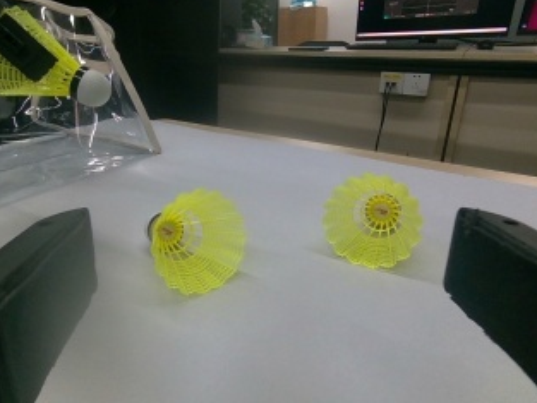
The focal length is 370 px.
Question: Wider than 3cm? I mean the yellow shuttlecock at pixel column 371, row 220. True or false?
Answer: True.

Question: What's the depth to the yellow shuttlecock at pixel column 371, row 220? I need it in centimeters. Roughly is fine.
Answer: 26cm.

